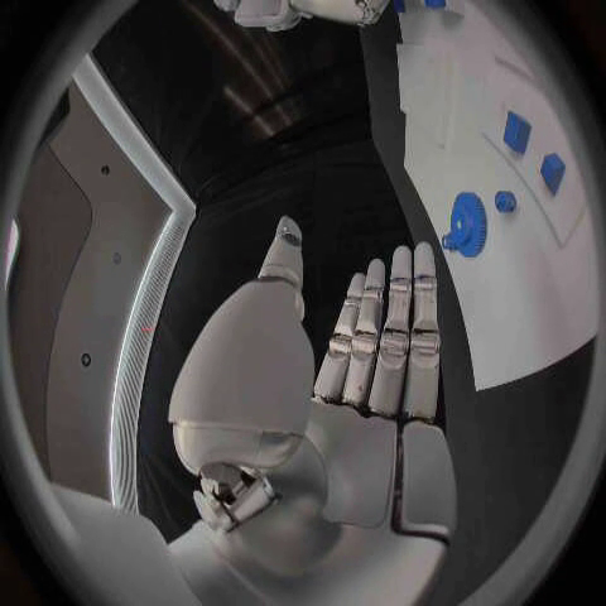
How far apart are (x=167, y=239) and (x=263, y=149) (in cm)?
110.7

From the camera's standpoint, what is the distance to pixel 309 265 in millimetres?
842

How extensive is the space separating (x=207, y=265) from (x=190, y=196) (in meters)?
0.959

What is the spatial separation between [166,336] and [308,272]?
1192 millimetres

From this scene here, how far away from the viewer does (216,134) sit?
1.037 m

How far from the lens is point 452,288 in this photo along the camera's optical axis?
0.643 ft

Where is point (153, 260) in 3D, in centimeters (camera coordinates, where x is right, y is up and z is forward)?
(-133.3, 30.8, 114.5)

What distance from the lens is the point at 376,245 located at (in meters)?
0.750

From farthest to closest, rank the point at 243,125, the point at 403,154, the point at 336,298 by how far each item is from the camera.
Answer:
the point at 243,125
the point at 336,298
the point at 403,154

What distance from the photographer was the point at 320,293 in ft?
2.553

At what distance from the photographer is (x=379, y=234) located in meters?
0.762

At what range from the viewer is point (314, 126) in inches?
39.73

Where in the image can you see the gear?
(467, 226)

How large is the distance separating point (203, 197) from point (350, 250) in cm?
171.4

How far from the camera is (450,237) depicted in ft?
0.524

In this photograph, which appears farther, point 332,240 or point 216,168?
point 216,168

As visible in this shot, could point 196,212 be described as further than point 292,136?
Yes

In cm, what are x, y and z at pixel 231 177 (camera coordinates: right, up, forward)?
(-69.3, 98.2, 138.8)
